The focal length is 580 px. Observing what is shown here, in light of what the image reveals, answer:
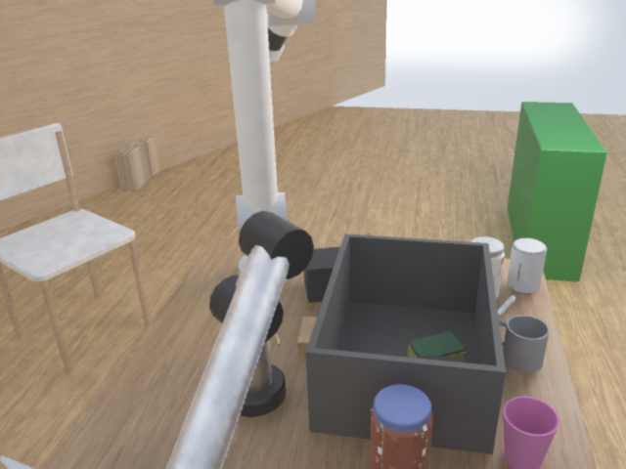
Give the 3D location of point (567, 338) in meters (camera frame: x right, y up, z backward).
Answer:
(1.067, -0.437, -2.411)

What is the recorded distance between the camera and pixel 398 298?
4.213 feet

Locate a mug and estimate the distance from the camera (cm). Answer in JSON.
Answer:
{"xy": [522, 348], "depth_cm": 106.8}

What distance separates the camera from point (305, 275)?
1.334m

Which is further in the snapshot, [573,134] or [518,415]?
[573,134]

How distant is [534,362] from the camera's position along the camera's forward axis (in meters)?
1.080

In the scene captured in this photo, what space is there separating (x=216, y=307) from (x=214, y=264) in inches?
21.03

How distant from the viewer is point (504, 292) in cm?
133.1

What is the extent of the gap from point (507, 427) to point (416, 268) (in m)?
0.434

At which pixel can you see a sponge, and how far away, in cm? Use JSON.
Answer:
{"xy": [437, 347], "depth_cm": 110.5}

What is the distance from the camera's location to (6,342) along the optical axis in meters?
2.526

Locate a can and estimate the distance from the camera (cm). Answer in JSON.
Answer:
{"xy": [526, 266], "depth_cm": 128.6}

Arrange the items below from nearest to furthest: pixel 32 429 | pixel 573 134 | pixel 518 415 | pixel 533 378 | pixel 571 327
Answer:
pixel 518 415 < pixel 533 378 < pixel 32 429 < pixel 571 327 < pixel 573 134

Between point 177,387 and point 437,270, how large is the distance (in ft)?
1.886

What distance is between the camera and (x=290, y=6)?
129.9cm

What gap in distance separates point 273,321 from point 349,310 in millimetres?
358

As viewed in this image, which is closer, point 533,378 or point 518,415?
point 518,415

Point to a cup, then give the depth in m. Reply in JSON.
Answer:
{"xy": [530, 421], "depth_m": 0.919}

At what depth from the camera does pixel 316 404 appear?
94.9cm

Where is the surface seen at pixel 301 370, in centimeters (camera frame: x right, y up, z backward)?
(-2.1, -26.2, -111.9)

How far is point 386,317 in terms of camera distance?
125.8cm
